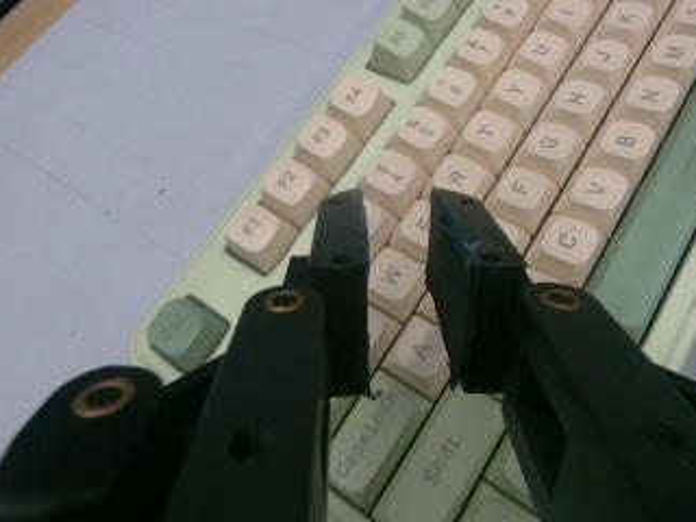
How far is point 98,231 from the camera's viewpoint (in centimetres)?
22.1

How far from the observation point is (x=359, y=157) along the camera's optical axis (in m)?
0.160

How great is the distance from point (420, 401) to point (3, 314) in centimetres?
19.6

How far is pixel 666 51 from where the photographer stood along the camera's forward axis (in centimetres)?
14.4

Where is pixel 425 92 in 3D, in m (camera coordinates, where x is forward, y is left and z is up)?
(0.158, -0.026, 0.057)

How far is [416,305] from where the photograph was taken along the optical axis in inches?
5.36

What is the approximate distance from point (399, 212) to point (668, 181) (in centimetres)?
7.7

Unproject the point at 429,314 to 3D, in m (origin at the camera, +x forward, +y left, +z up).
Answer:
(0.131, -0.023, -0.015)

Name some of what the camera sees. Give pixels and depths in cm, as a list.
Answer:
- Esc key (185, 329): 14.1 cm

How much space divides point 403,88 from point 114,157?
154 mm

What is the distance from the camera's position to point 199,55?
0.841ft

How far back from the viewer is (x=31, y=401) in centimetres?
19.1

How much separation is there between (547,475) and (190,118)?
8.83 inches

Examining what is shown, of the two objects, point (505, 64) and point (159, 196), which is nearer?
point (505, 64)

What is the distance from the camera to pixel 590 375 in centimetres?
6.0

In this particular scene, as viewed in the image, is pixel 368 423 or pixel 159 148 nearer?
pixel 368 423

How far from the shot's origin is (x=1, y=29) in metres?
0.354
